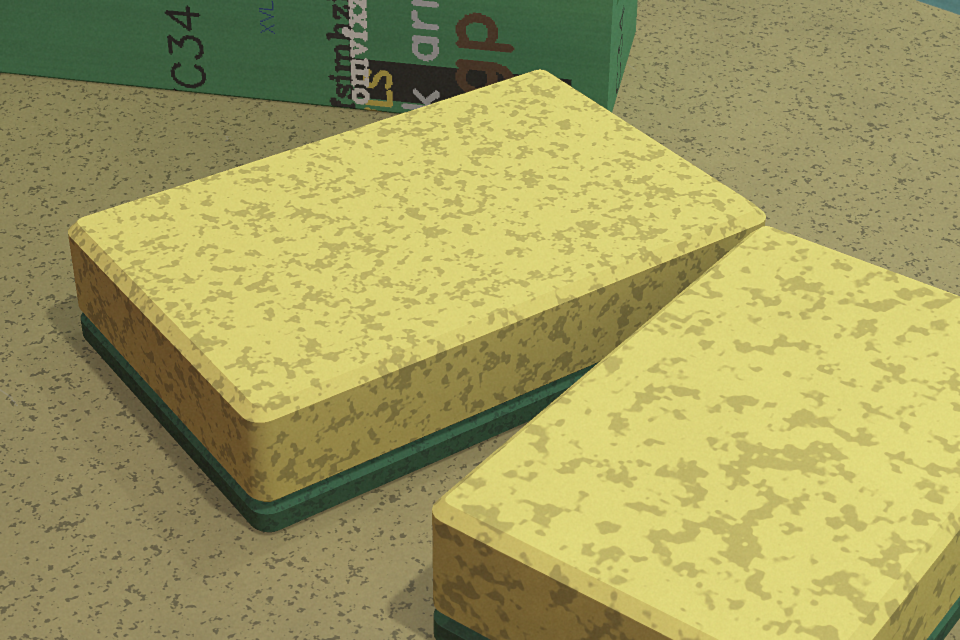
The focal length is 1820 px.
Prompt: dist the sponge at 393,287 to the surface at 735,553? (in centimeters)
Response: I'd say 9.0 centimeters.

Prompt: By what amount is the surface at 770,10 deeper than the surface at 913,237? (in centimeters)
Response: Approximately 9.1 centimeters.

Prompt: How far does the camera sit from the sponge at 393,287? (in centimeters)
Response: Roughly 32.6 centimeters.

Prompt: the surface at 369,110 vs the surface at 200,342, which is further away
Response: The surface at 369,110 is further away.

